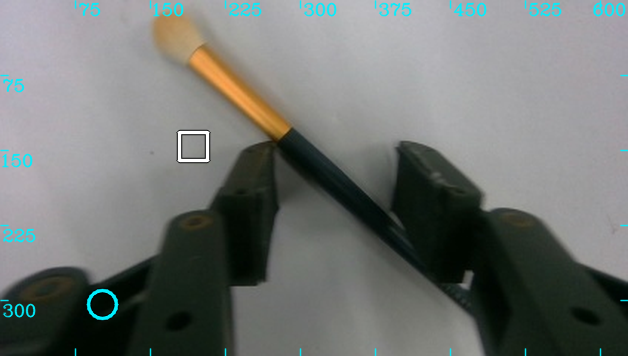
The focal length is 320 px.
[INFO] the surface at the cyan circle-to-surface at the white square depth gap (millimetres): 42
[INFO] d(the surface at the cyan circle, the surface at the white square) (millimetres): 54
